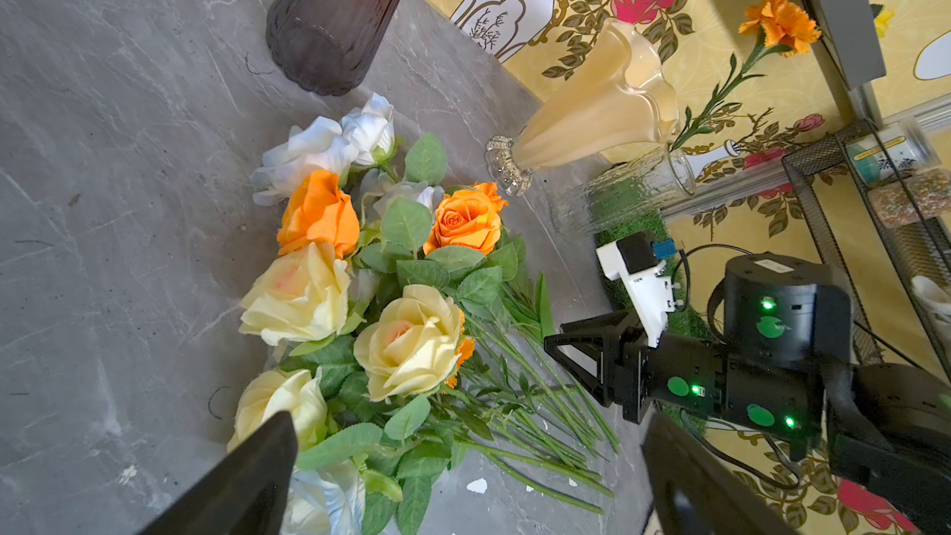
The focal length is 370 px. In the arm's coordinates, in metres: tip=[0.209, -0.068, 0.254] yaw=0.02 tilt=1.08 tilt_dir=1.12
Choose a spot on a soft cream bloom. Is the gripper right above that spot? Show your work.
Soft cream bloom: pixel (408, 347)
Going straight down, the gripper lands at: (243, 416)
Gap right in the picture ≈ 0.074 m
Gap up in the picture ≈ 0.041 m
Picture right, in the arm's axes = (cos(yaw), sin(yaw)) = (cos(0.02), sin(0.02)) = (1.000, 0.020)
Picture up, in the arm's axes = (-sin(yaw), cos(yaw)) = (-0.020, 1.000)
Move = gap right · picture right + gap up · picture up = 0.074 · (1.000, 0.020) + 0.041 · (-0.020, 1.000) = (0.073, 0.042) m
Goal = tip + move = (0.209, -0.068) + (0.073, 0.042) = (0.282, -0.026) m
Distance to move = √(0.073² + 0.042²) = 0.084 m
Lined up (within 0.02 m)? 0.084 ≥ 0.02, so no
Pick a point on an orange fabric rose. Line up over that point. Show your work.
Orange fabric rose: pixel (319, 217)
Going straight down, the gripper lands at: (243, 416)
Gap right in the picture ≈ 0.007 m
Gap up in the picture ≈ 0.124 m
Picture right, in the arm's axes = (cos(yaw), sin(yaw)) = (cos(0.02), sin(0.02)) = (1.000, 0.020)
Picture up, in the arm's axes = (-sin(yaw), cos(yaw)) = (-0.020, 1.000)
Move = gap right · picture right + gap up · picture up = 0.007 · (1.000, 0.020) + 0.124 · (-0.020, 1.000) = (0.005, 0.124) m
Goal = tip + move = (0.209, -0.068) + (0.005, 0.124) = (0.214, 0.056) m
Distance to move = √(0.005² + 0.124²) = 0.124 m
Lined up already (within 0.02 m)? 0.124 ≥ 0.02, so no
